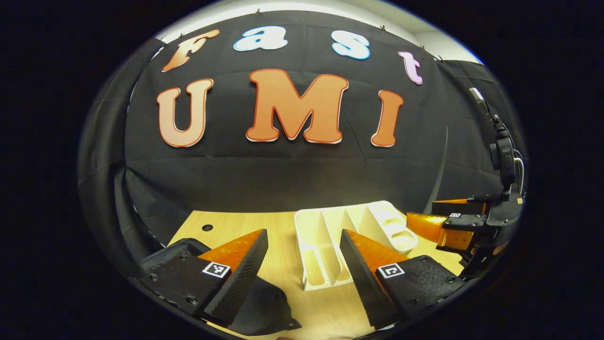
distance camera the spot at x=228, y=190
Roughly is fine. Somewhere near 0.60 m.
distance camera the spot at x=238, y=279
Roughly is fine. Somewhere near 0.06 m.
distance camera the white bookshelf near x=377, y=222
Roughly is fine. Somewhere near 0.40 m.
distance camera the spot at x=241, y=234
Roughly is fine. Somewhere near 0.52 m.
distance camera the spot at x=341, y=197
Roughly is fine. Somewhere near 0.69 m.
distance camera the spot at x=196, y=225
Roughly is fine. Somewhere near 0.53 m.
